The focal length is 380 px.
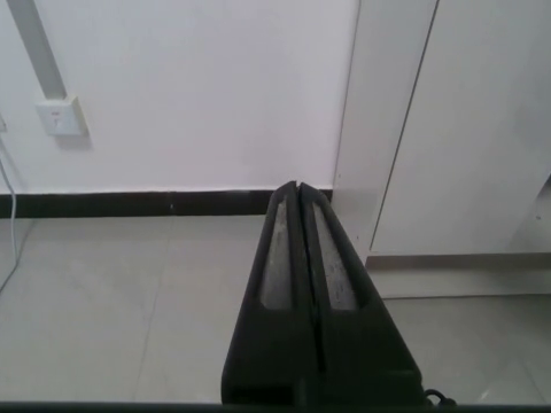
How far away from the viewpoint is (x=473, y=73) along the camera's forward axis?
1.628 ft

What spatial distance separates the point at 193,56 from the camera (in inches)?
28.79

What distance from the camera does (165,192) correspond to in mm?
905

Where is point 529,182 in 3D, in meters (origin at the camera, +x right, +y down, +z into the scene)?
(0.426, -0.039, 0.629)

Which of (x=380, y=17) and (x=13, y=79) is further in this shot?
(x=13, y=79)

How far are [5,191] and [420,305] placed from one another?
1.008 m

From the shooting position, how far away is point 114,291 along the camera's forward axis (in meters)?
0.790

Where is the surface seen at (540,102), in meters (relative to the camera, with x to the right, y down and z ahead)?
(0.376, -0.148, 0.533)

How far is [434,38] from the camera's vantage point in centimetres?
46.1

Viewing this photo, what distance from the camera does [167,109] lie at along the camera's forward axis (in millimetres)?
791

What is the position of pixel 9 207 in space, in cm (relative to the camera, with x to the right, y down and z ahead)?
(-66.0, 0.1, 89.0)

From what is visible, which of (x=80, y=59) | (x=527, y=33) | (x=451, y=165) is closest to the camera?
(x=527, y=33)

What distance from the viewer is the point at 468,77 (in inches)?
19.64

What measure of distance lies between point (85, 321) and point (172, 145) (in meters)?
0.418

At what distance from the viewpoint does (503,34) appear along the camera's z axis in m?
0.468

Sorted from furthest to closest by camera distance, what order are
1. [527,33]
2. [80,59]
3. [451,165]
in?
[80,59]
[451,165]
[527,33]

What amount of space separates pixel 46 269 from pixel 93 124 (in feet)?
1.133

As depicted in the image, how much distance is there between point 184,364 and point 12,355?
33.2 centimetres

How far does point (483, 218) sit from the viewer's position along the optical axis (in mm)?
676

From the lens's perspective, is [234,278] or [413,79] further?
[234,278]

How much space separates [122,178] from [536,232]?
0.933 meters

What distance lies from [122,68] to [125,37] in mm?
61
